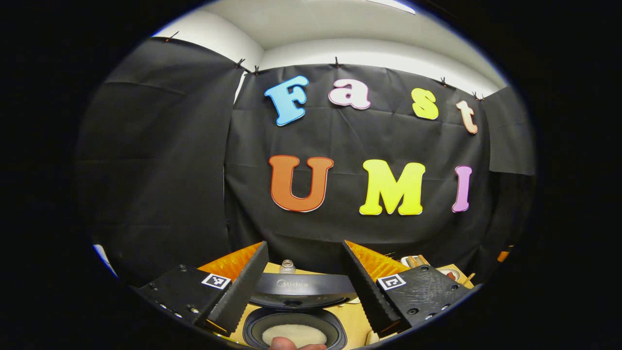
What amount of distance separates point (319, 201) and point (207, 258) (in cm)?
73.6

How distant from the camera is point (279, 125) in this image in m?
0.790

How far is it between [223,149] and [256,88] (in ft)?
1.648

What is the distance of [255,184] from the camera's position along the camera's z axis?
2.547 feet

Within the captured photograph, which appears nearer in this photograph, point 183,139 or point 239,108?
point 183,139

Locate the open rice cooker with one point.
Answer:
(296, 328)

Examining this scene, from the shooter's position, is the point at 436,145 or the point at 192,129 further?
the point at 436,145

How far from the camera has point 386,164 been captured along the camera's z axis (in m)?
0.691

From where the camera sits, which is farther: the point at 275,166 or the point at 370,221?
the point at 275,166

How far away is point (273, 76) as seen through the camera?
79.5 centimetres

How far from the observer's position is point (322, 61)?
75.1 cm

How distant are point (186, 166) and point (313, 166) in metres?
0.626

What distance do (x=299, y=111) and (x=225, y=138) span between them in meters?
0.448

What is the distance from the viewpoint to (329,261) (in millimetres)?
669

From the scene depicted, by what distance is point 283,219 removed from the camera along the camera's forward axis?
746 mm

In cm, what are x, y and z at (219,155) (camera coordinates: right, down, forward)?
(-49.2, -13.6, 73.0)

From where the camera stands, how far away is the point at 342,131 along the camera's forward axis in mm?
737

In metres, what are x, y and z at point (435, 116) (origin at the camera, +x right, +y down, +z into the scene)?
(0.744, -0.408, 0.625)
